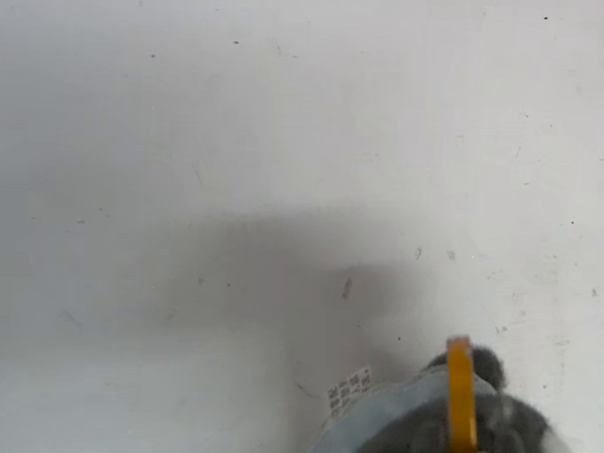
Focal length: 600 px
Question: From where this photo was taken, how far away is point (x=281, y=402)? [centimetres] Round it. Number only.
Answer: 23

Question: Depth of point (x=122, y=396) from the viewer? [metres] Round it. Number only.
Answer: 0.23

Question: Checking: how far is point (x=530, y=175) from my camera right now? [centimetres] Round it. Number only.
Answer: 25

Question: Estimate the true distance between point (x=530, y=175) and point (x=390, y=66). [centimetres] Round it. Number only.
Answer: 8

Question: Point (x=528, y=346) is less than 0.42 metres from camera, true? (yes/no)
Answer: yes

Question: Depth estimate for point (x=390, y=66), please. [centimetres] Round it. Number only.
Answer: 25

